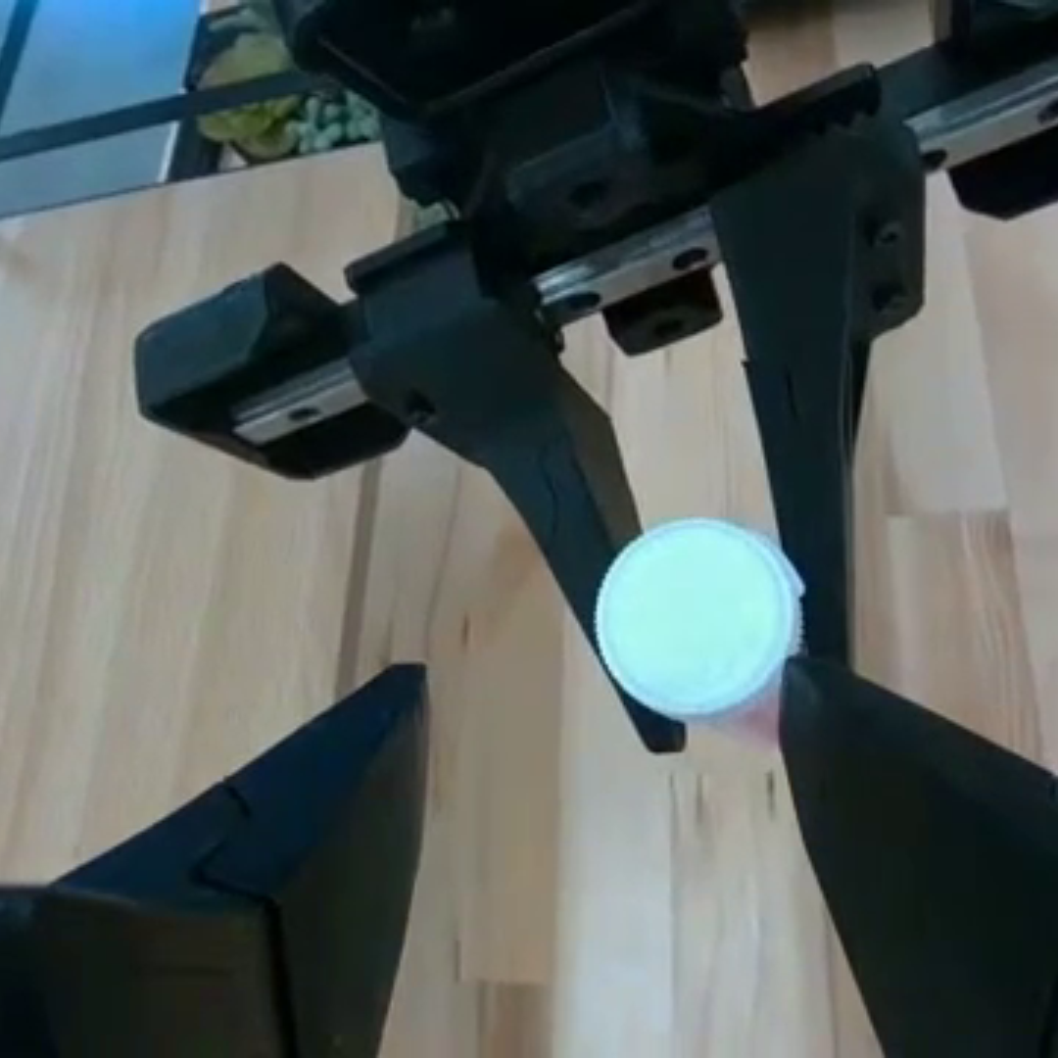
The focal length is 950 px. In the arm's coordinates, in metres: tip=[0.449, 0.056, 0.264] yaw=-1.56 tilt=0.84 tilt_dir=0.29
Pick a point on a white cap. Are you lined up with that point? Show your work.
White cap: at (697, 615)
Where the gripper would land if lowered vertically: (771, 901)
Offset right in the picture ≈ 0.010 m, after correcting for the viewing angle (in raw pixels, the point is left of the landing spot)
Offset up in the picture ≈ 0.015 m
Picture right, in the arm's axes = (cos(yaw), sin(yaw)) = (cos(-1.56), sin(-1.56)) = (0.011, -1.000)
Picture up, in the arm's axes = (-sin(yaw), cos(yaw)) = (1.000, 0.011)
Move = offset right × picture right + offset up × picture up = 0.010 × (0.011, -1.000) + 0.015 × (1.000, 0.011) = (0.015, -0.010) m
Target = tip + move = (0.449, 0.056) + (0.015, -0.010) = (0.464, 0.046) m
Length of the move = √(0.015² + (-0.010)²) = 0.018 m
Lined up (within 0.02 m)? 0.018 < 0.02, so yes
